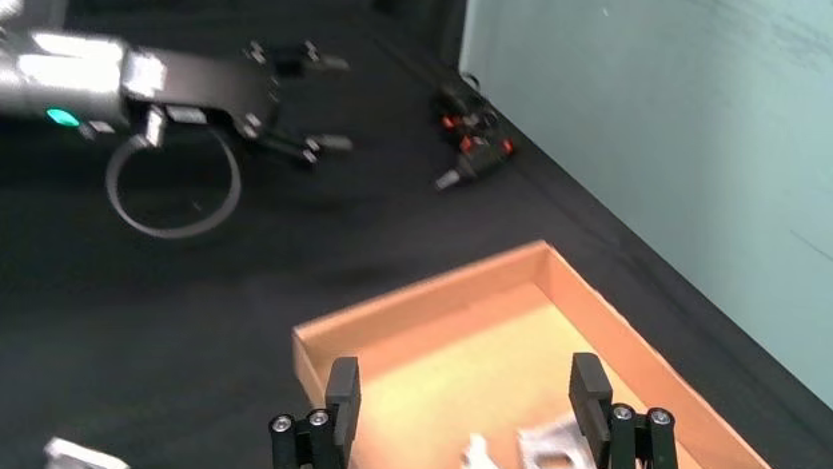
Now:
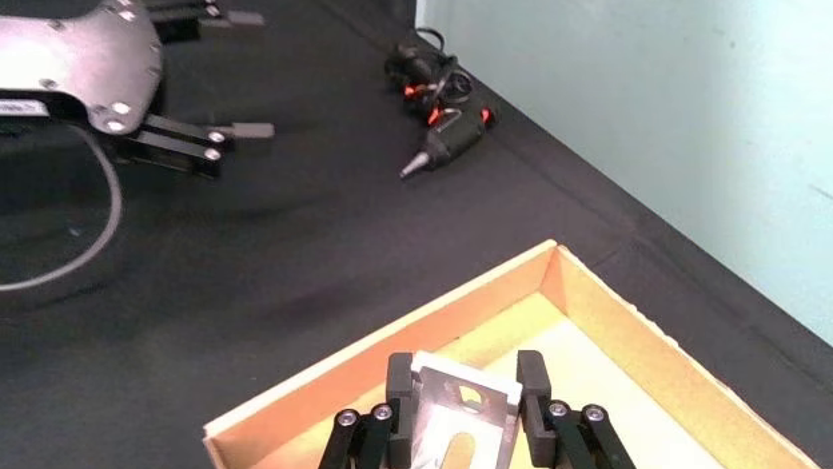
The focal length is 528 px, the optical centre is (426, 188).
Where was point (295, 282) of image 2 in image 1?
[353, 256]
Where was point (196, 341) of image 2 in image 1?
[283, 287]
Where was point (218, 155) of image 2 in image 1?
[314, 158]
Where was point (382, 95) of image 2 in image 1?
[426, 124]
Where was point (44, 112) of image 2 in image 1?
[204, 120]
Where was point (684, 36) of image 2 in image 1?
[688, 93]
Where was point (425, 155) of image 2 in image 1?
[455, 173]
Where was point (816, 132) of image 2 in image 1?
[794, 184]
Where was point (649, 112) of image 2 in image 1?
[657, 157]
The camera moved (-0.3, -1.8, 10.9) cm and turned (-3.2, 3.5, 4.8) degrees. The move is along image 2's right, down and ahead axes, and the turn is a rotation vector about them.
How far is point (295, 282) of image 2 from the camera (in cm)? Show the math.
Match in image 1: (353, 256)
Lens distortion: small
Corrected for the turn = (353, 256) rotated by (3.2, -3.5, -4.8) degrees = (325, 234)
Disparity in y = 234 - 282 = -48 px
Pixels from centre = 234 - 188 = 46 px
Depth = (focal length * move down - pixels from centre * move ahead) / disparity = (528 * (-1.8) - 46 * 10.9) / (-48) = (-950.4 - 501.4) / (-48) = -1451.8 / (-48) = 30.2 cm
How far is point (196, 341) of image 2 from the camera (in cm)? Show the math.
Match in image 1: (283, 287)
Lens distortion: small
Corrected for the turn = (283, 287) rotated by (3.2, -3.5, -4.8) degrees = (257, 271)
Disparity in y = 271 - 341 = -70 px
Pixels from centre = 271 - 188 = 83 px
Depth = (focal length * move down - pixels from centre * move ahead) / disparity = (528 * (-1.8) - 83 * 10.9) / (-70) = (-950.4 - 904.7) / (-70) = -1855.1 / (-70) = 26.5 cm
